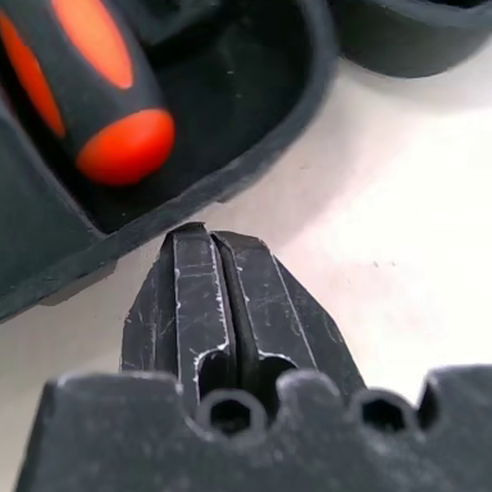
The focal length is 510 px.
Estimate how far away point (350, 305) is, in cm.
12.7
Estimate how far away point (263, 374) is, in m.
0.063
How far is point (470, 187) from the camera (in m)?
0.135
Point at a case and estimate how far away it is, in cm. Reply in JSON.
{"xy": [245, 54], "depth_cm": 13.2}
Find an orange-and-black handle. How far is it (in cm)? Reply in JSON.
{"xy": [85, 73], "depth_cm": 10.6}
